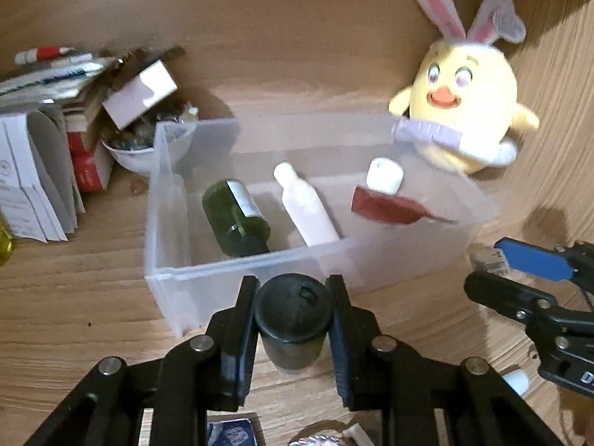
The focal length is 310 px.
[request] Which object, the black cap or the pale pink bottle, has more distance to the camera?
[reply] The pale pink bottle.
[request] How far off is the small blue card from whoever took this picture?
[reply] 13.9 centimetres.
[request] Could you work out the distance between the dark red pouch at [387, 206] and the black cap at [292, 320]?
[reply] 19.4 centimetres.
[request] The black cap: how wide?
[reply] 2.7 centimetres.
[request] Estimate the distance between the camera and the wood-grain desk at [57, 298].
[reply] 19.1 centimetres.
